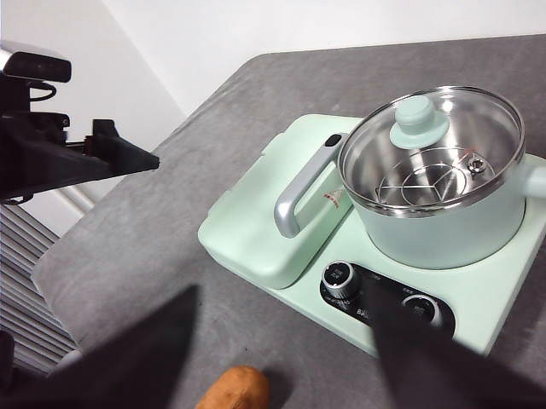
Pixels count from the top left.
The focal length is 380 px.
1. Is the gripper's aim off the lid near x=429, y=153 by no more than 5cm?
nope
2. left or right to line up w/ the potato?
left
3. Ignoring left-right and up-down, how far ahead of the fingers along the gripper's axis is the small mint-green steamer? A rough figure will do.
~21cm
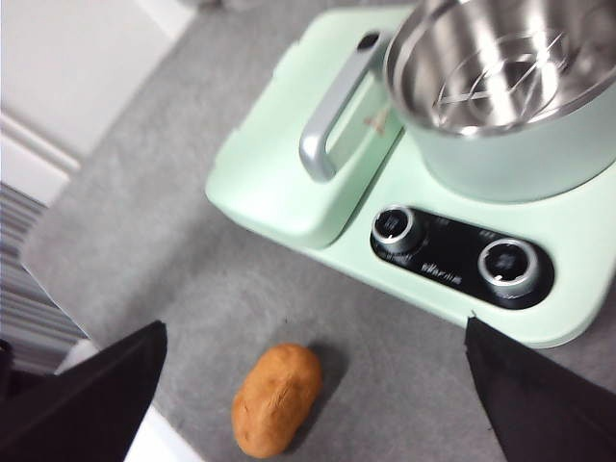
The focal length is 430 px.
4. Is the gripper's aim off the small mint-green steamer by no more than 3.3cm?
nope
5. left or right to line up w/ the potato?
left
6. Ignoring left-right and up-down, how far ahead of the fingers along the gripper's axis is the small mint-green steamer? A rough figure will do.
~28cm
